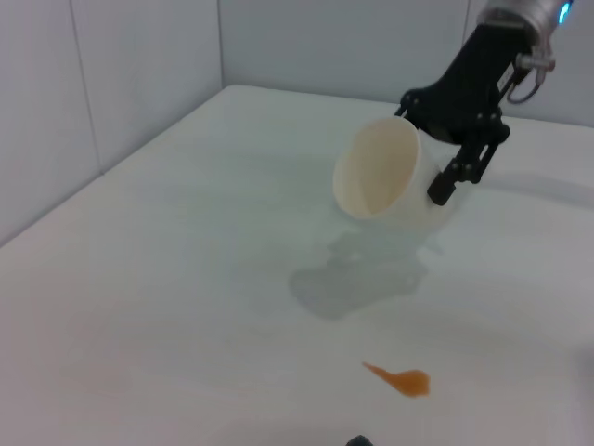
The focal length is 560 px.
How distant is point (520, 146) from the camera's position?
778 mm

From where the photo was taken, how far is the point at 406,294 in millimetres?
482

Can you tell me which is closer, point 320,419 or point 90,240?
point 320,419

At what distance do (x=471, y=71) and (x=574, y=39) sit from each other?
0.48 m

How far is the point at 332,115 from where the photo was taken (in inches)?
33.69

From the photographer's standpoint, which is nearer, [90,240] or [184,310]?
[184,310]

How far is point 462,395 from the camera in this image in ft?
1.28

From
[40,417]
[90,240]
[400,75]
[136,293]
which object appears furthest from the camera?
[400,75]

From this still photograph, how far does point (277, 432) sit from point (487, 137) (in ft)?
0.83

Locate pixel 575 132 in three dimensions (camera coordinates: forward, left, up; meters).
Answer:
(0.830, -0.414, 0.135)

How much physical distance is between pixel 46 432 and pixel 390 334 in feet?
0.81

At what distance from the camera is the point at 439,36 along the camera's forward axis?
0.85 meters

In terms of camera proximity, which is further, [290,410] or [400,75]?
[400,75]

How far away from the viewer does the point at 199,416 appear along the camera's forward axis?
1.198 ft

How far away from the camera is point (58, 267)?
19.59 inches

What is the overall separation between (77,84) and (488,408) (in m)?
0.49

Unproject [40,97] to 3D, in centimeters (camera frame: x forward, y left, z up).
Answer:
(54.2, 23.8, 12.2)

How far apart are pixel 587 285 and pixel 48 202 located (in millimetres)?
517

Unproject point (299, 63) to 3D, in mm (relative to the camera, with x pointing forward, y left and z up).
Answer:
(922, -14, 263)

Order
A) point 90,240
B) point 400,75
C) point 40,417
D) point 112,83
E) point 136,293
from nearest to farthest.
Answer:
point 40,417, point 136,293, point 90,240, point 112,83, point 400,75

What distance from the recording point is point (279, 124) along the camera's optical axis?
2.665ft

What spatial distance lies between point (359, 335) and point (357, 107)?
53.5cm

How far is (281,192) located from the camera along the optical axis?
635mm
